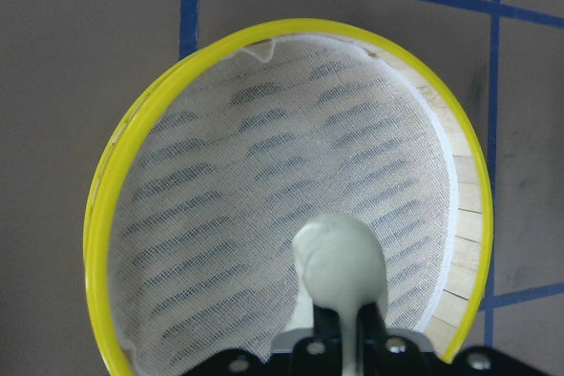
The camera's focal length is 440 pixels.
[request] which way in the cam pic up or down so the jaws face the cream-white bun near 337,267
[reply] Up in the wrist-cam view.
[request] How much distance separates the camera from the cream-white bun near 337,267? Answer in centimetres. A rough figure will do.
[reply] The camera is 15 centimeters from the cream-white bun near 337,267.
